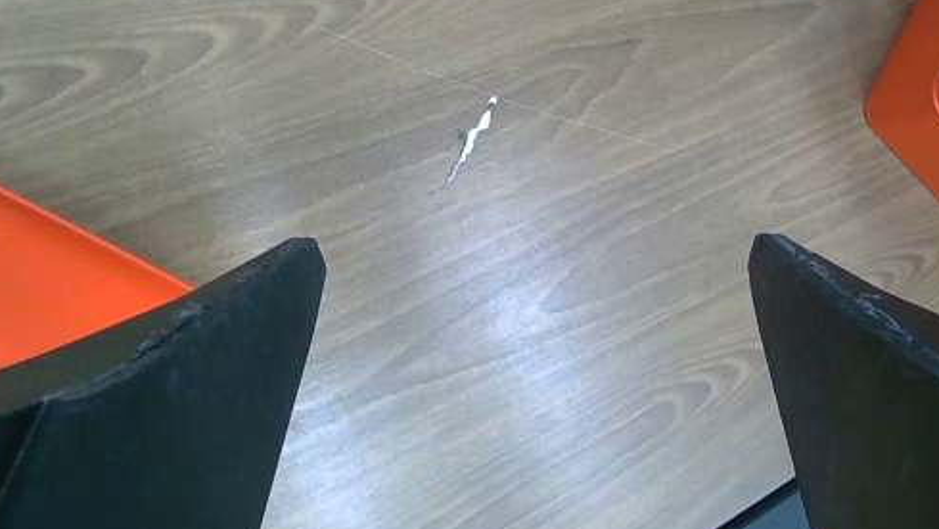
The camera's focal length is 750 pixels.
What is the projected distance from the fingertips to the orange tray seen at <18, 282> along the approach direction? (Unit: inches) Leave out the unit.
2.2
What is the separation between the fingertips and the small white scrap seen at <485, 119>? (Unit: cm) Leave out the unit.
21.1
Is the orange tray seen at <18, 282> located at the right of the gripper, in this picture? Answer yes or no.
no
